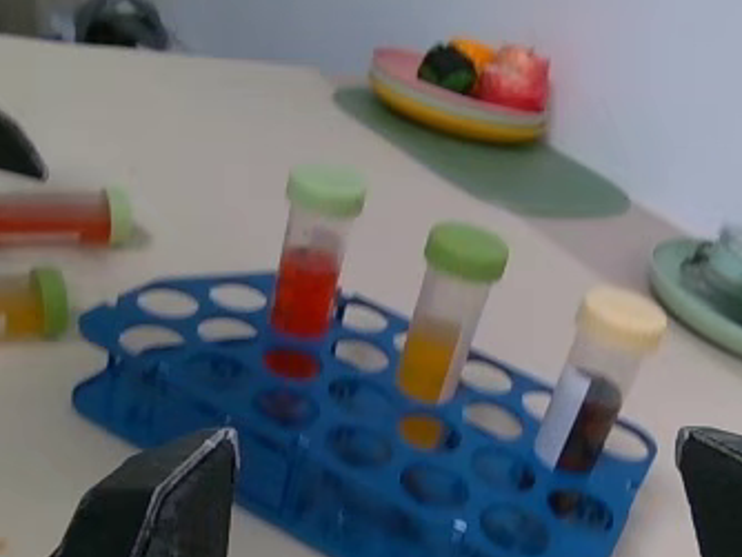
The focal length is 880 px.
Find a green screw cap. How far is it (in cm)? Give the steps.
Position in the image: (47, 285)
Edge pixels: (43, 268), (61, 334)
Apparent size = sqrt((61 - 43)**2 + (334 - 268)**2) = 68 px
Actual size ~ 3.3 cm
Distance = focal length * actual size / apparent size = 880 * 3.3 / 68 = 42.7 cm
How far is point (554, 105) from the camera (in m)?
0.916
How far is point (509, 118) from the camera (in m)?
0.873
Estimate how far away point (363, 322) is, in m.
0.474
